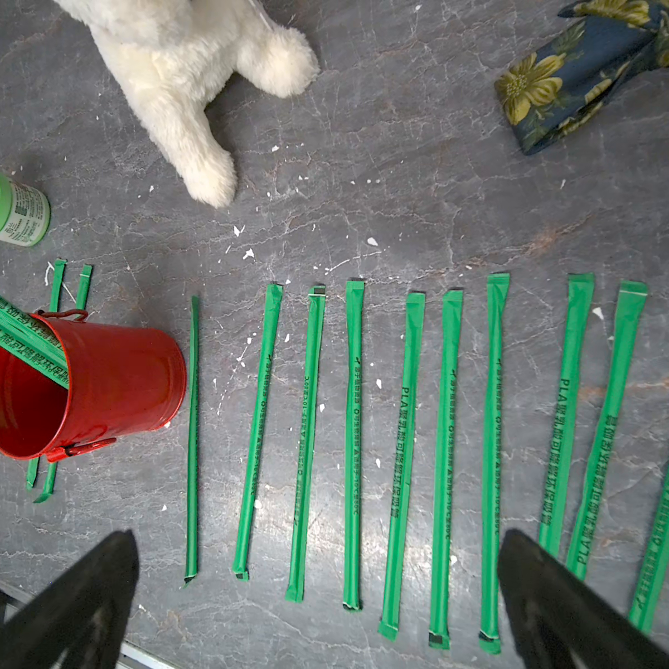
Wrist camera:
Would the hand remain short of the dark floral cloth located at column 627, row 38 following a 30cm forward move along its axis? Return a boolean.
Answer: false
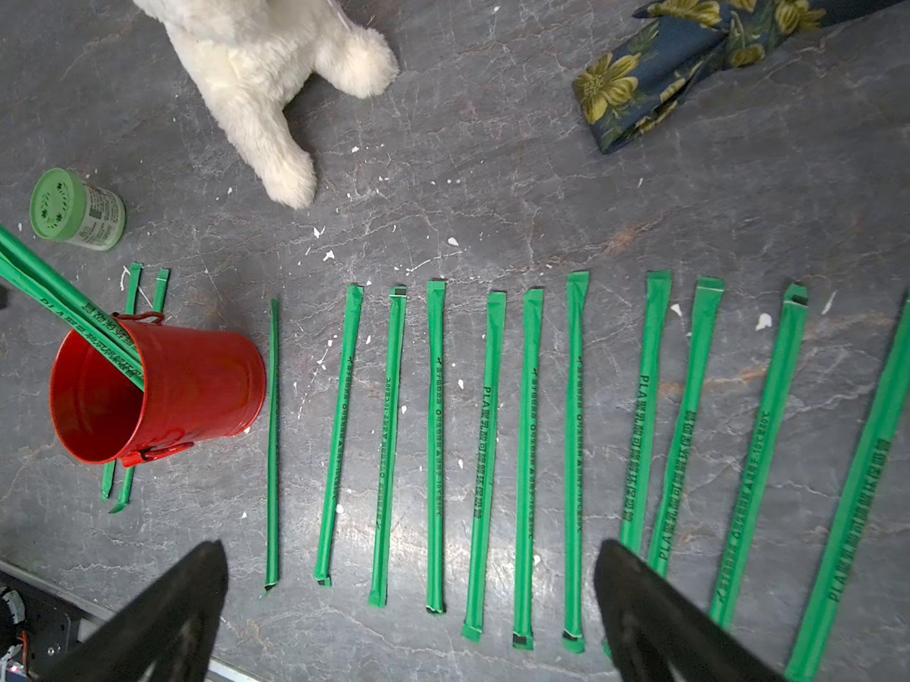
Would the hand remain short of the dark floral cloth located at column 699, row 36 following a 50cm forward move along its axis? Return a boolean.
Answer: false
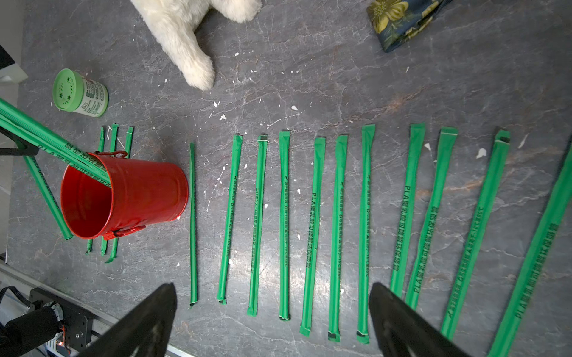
Would the hand remain short of the dark floral cloth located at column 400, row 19 following a 8cm forward move along its axis? Return a boolean.
Answer: true
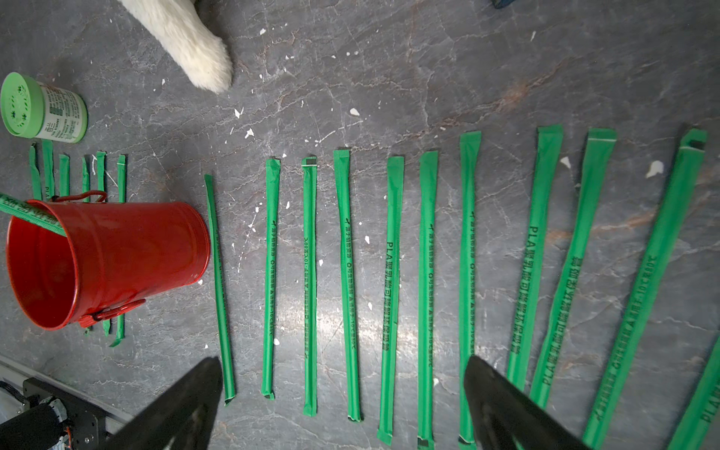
Would the hand remain short of the green-lidded jar following a 39cm forward move along its axis? Return a boolean.
Answer: false
